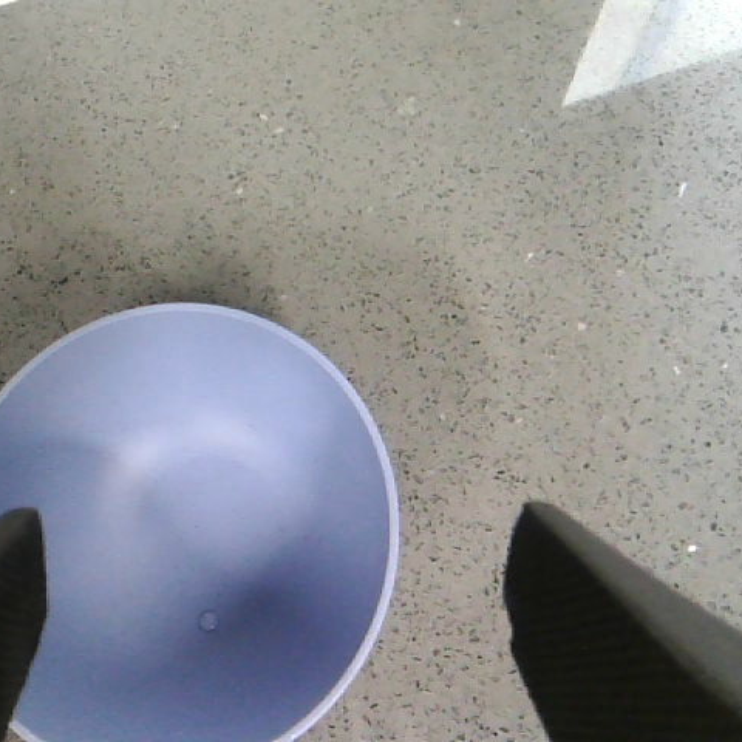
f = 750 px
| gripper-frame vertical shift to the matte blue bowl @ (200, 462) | 8 cm down. |
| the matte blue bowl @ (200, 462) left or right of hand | Left. |
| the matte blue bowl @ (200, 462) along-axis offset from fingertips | 18 cm. |
